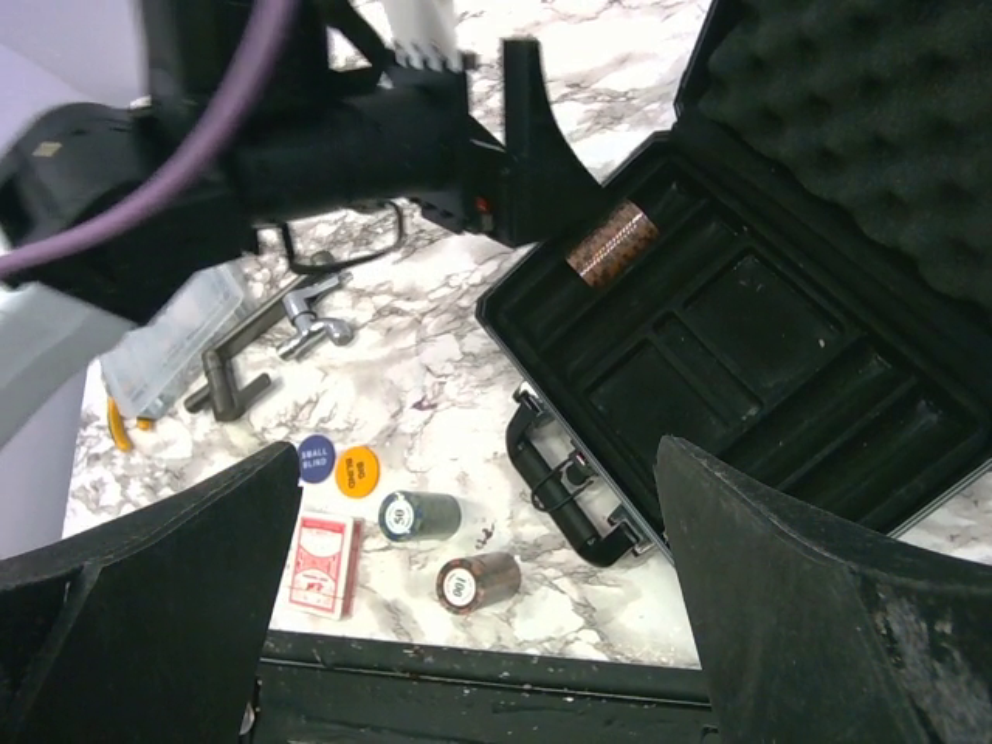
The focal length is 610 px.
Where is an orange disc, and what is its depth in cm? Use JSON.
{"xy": [358, 468], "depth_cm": 58.0}
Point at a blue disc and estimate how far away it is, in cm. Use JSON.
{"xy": [315, 458], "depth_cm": 60.4}
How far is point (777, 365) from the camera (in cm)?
43.8
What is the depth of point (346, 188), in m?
0.293
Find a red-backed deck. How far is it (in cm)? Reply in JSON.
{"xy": [323, 566], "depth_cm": 55.5}
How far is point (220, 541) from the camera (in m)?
0.107
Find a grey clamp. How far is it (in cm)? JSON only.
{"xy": [253, 329], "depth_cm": 66.2}
